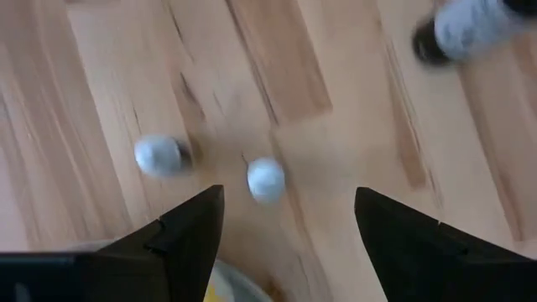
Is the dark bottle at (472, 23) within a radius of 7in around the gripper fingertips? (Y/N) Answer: Y.
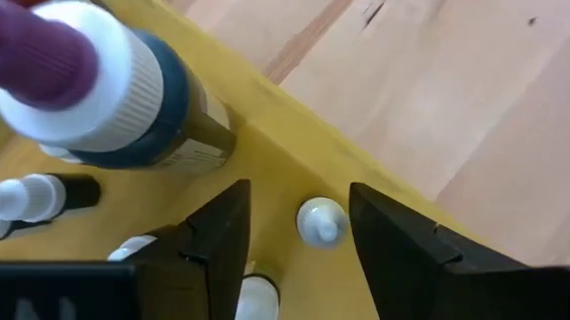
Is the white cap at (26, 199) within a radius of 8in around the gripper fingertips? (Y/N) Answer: Y.
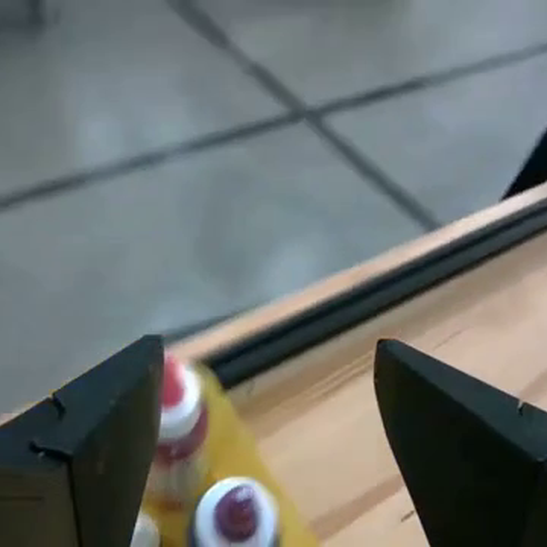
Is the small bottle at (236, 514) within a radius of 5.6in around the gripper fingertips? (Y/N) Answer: Y.
